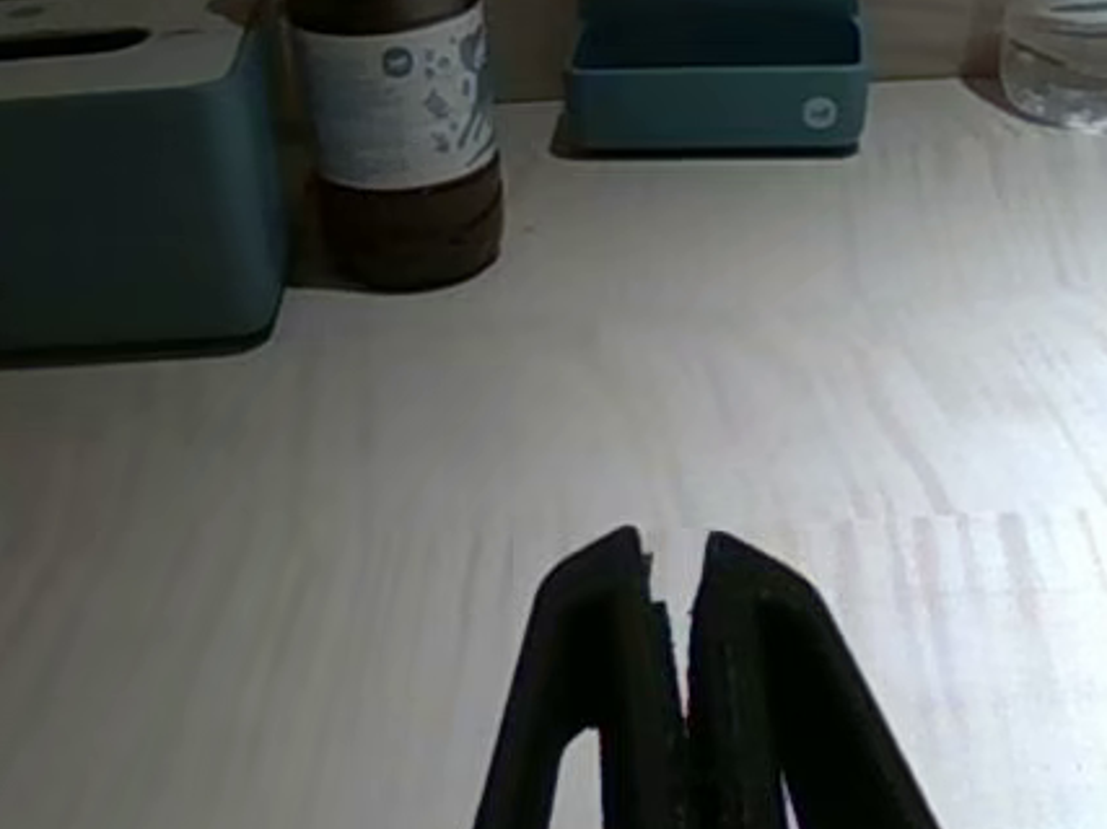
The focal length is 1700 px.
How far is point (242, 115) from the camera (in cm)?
51.5
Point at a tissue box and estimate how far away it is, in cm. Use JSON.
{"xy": [3, 172], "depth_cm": 51.4}
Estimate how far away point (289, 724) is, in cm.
40.7
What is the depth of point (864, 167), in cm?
64.3
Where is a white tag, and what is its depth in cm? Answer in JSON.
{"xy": [395, 86], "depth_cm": 53.5}
